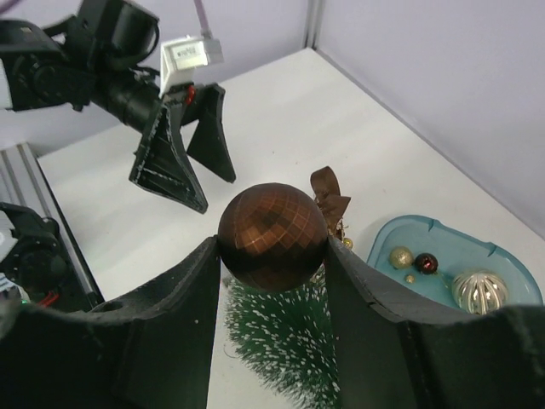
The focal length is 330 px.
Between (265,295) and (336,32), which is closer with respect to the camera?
(265,295)

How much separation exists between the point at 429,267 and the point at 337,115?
398 millimetres

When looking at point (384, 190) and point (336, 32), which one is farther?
point (336, 32)

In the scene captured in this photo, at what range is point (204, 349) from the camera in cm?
10.4

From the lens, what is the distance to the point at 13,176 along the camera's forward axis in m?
0.62

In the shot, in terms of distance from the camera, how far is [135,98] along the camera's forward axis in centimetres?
35.3

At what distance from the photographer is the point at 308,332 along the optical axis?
0.17 m

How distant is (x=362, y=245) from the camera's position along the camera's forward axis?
59.5cm

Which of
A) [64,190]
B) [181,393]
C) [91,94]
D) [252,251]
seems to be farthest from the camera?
[64,190]

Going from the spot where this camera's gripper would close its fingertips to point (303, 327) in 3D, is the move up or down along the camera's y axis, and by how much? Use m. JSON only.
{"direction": "down", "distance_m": 0.045}

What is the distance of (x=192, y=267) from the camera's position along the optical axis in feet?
0.34

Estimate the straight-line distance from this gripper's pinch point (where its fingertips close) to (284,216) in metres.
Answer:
0.02

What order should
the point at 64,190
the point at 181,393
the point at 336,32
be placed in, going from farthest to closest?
the point at 336,32, the point at 64,190, the point at 181,393

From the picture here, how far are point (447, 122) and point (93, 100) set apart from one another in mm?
664

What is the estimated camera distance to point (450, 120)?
0.70 meters

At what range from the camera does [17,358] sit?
0.04 m

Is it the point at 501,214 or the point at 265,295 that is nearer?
the point at 265,295

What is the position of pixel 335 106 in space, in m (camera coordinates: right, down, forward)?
(0.140, -0.234, 0.783)

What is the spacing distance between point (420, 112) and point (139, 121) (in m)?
0.63

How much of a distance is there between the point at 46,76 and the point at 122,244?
0.33 m

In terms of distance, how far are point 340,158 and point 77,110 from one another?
0.49 meters

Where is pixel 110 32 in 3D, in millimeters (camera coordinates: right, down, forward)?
(-166, -174, 330)

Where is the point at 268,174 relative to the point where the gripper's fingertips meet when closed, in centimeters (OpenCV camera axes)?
(-1.4, -8.1, 51.7)

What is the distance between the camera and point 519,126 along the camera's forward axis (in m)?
0.58

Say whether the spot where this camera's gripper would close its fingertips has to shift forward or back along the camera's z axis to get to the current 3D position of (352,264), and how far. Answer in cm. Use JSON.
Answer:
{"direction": "back", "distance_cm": 4.3}

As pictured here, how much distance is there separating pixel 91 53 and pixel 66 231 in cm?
35.9

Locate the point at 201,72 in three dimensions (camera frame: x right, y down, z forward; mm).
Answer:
(-180, -320, 795)
